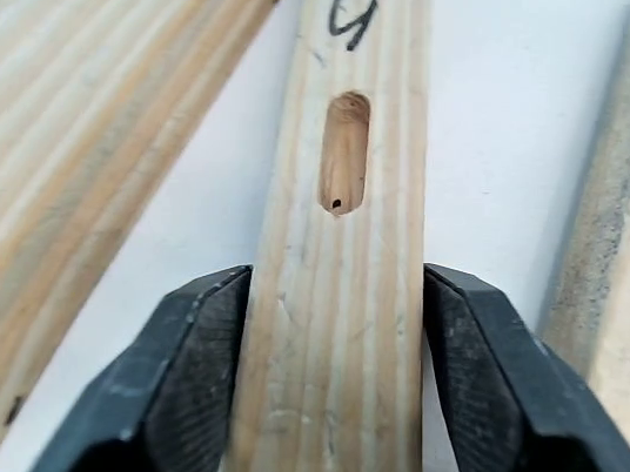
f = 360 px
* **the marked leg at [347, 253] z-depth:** 8.6 centimeters
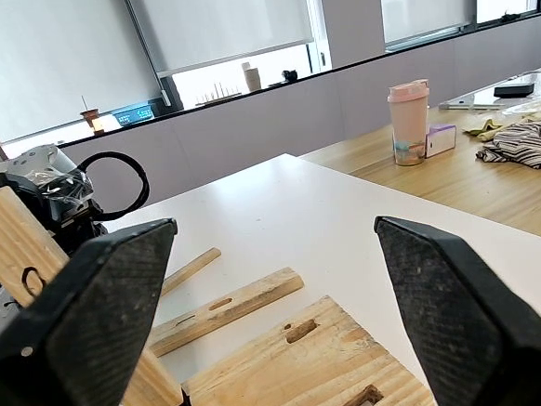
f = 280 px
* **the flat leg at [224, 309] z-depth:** 35.9 centimeters
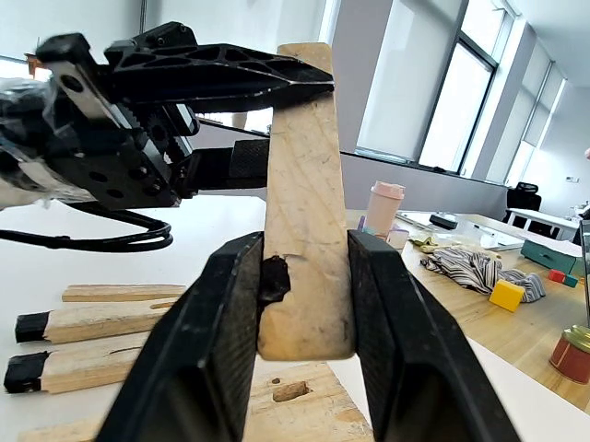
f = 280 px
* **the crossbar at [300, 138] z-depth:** 11.8 centimeters
